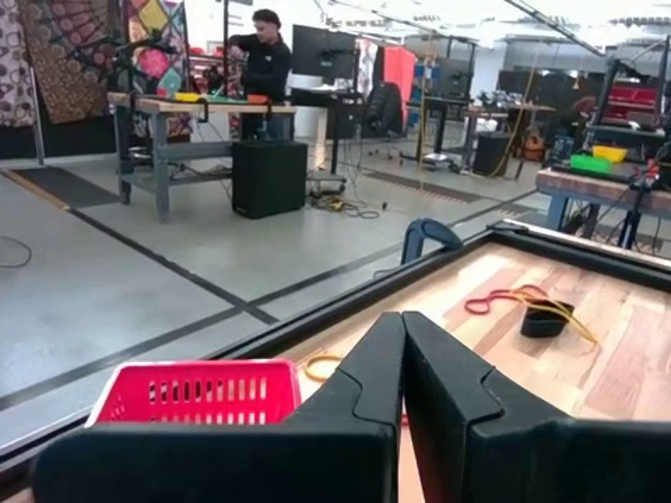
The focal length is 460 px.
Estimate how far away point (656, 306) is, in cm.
60.1
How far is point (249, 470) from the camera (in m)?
0.036
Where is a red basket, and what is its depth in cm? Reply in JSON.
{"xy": [235, 391], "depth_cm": 29.5}
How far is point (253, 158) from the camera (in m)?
3.408
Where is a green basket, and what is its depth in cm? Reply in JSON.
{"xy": [586, 162], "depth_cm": 180.4}
